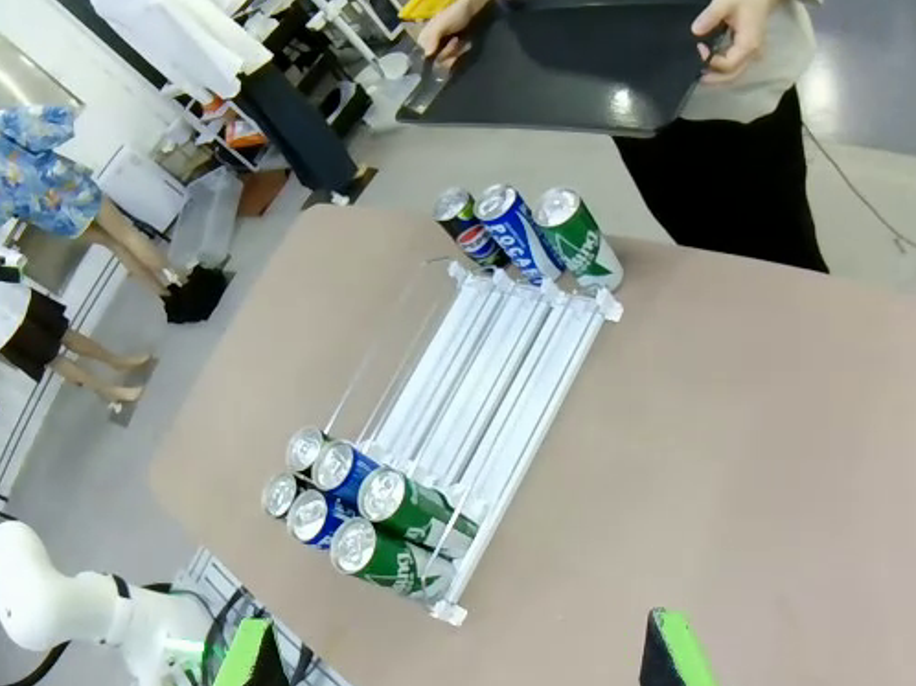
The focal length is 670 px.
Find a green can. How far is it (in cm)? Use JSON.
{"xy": [563, 217], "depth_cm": 63.4}
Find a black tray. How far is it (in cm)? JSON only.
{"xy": [580, 56], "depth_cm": 64.4}
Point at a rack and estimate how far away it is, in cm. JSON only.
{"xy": [466, 409], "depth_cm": 75.7}
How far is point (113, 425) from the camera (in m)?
3.045
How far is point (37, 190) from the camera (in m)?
2.217
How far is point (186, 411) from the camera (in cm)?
110.7
